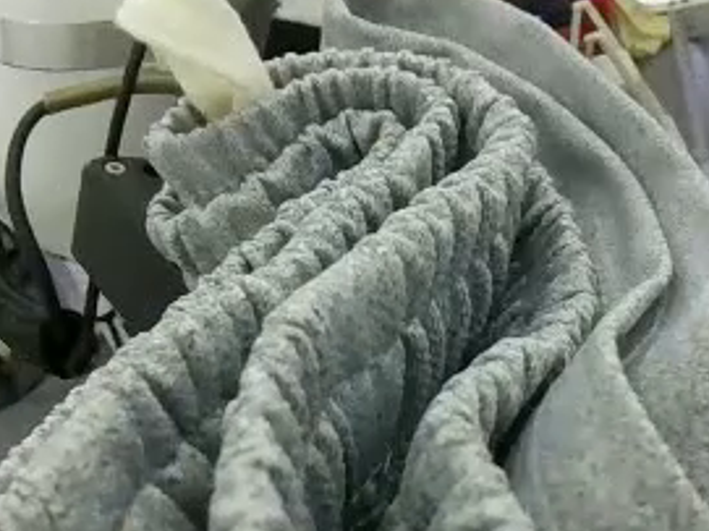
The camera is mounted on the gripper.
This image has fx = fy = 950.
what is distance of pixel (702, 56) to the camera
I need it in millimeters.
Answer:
3571 millimeters
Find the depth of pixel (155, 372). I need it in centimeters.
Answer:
10.5 centimeters
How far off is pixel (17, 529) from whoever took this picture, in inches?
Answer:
3.5 inches
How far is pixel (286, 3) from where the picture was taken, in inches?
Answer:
10.6 inches
